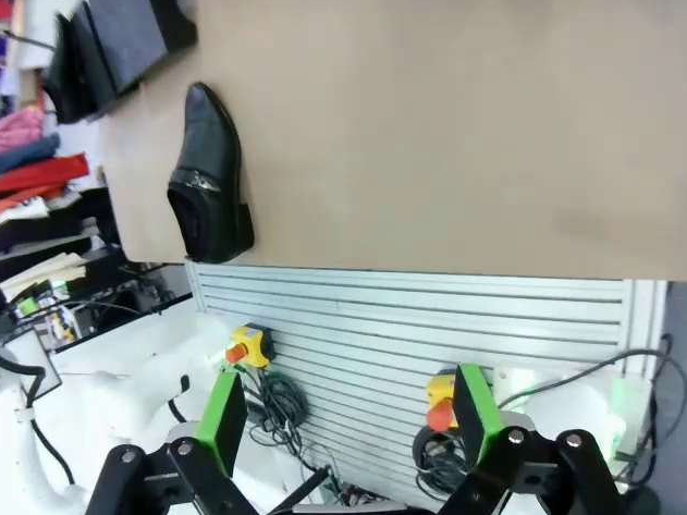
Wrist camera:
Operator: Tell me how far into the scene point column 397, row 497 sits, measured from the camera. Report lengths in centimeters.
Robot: 79.5
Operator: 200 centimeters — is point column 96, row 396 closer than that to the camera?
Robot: Yes.
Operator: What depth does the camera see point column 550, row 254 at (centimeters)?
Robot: 33.4
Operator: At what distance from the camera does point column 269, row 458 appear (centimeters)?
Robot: 103.8
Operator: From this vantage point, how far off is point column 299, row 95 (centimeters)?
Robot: 45.2
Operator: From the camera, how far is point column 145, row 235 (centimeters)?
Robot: 83.0
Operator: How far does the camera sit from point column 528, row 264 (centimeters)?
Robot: 35.1
